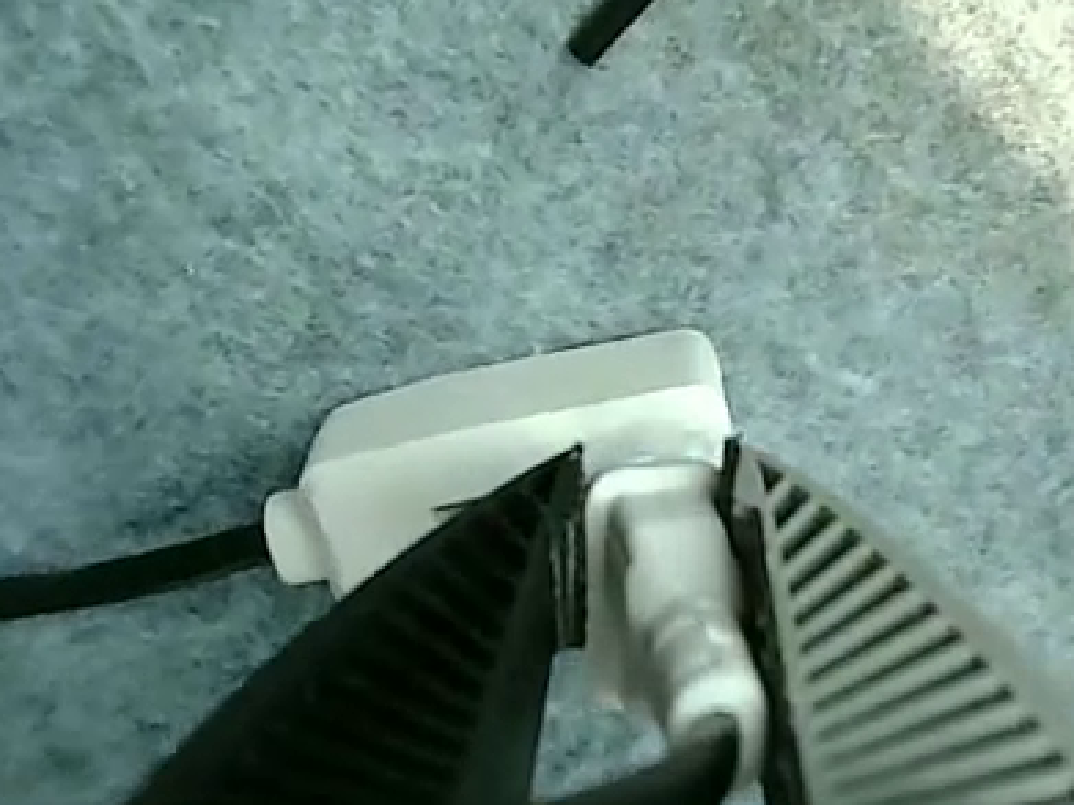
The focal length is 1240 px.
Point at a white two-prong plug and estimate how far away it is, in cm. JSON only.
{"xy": [674, 619], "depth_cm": 11.1}
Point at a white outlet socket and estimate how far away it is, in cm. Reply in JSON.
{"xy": [487, 438], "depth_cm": 14.1}
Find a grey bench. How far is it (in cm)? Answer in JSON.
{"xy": [133, 70], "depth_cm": 13.9}
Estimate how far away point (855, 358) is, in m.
0.168
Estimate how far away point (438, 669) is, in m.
0.098
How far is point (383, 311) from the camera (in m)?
0.153
